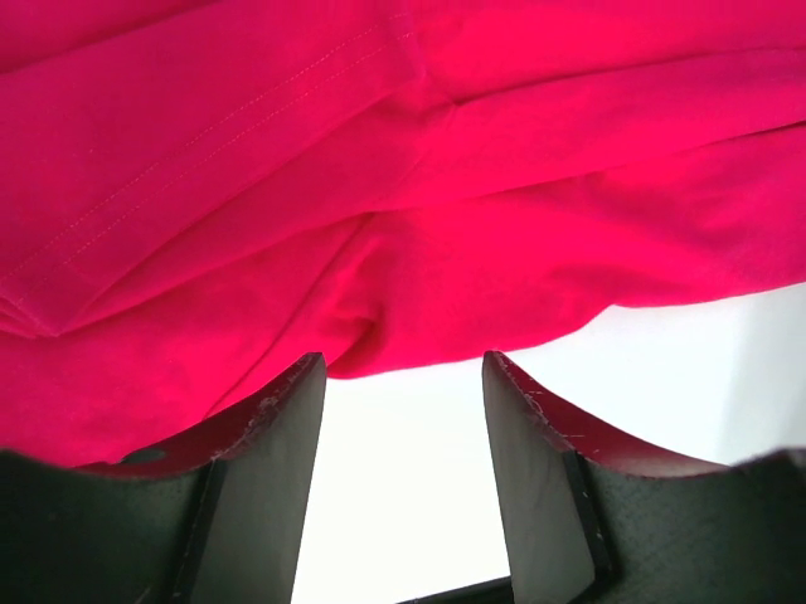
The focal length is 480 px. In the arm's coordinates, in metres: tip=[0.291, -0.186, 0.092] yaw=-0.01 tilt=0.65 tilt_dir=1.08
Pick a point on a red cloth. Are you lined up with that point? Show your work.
Red cloth: pixel (247, 185)
Where the gripper would land if lowered straight down: (364, 309)
Gap right in the image ≈ -0.044 m
Gap up in the image ≈ 0.055 m
Image right, in the arm's axes = (cos(yaw), sin(yaw)) = (cos(-0.01), sin(-0.01)) = (1.000, -0.010)
Image up, in the arm's axes = (-sin(yaw), cos(yaw)) = (0.010, 1.000)
Move = gap right * image right + gap up * image up = -0.044 * (1.000, -0.010) + 0.055 * (0.010, 1.000) = (-0.043, 0.055) m
Goal = tip + move = (0.291, -0.186) + (-0.043, 0.055) = (0.248, -0.131) m
Distance to move = sqrt((-0.043)^2 + 0.055^2) = 0.070 m
Lined up (within 0.02 m)? 0.070 >= 0.02, so no
